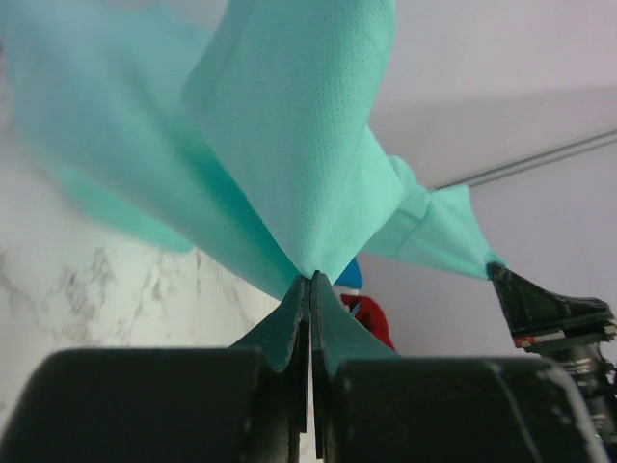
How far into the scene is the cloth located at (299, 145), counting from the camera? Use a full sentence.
The estimated depth of the cloth located at (299, 145) from the camera is 6.1 inches.
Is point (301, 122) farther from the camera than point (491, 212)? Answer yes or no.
No.
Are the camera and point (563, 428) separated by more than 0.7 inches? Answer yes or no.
Yes.
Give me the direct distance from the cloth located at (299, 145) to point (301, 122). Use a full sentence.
Between the cloth located at (299, 145) and point (301, 122), the distance is 0.4 inches.
